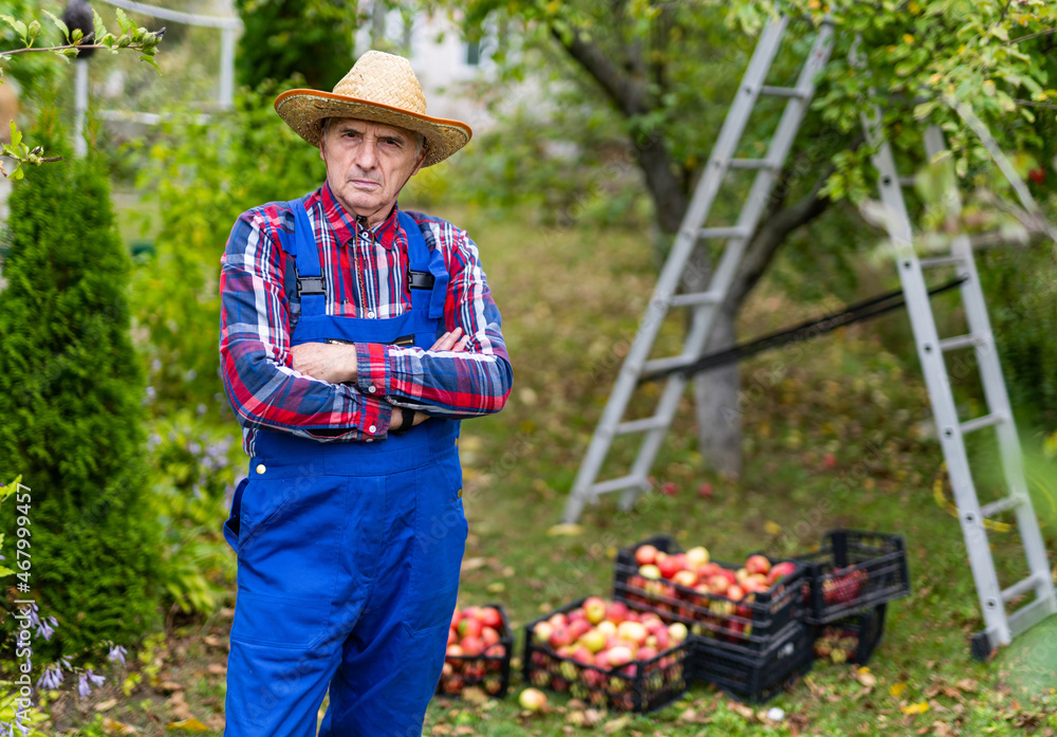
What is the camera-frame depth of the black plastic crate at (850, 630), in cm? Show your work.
Edge pixels: (814, 653), (884, 626)
True span across the view ≈ 32.0 cm
Apparent span = √((884 - 814)² + (653 - 626)²) = 75 px
Focal length ≈ 880 px
Depth = focal length × true span / apparent span = 880 × 32.0 / 75 = 375.5 cm
